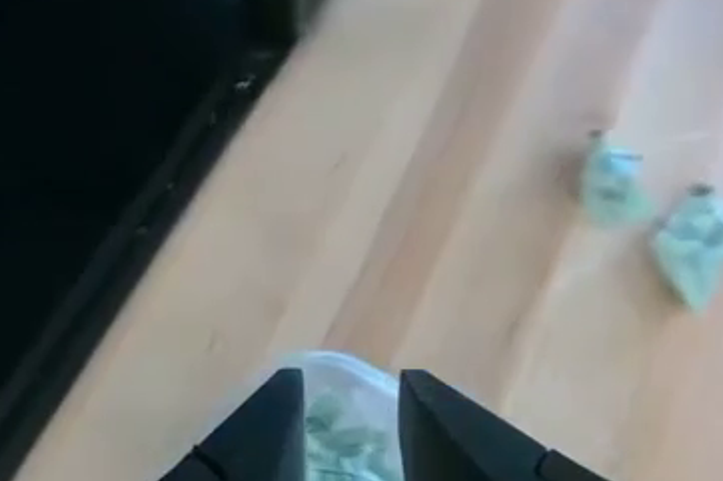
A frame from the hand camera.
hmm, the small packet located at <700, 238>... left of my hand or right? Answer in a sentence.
To bring the tool in line with the small packet located at <700, 238>, nudge it right.

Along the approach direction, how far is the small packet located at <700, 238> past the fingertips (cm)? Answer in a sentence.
The axial distance from the jaws to the small packet located at <700, 238> is 16.3 centimeters.

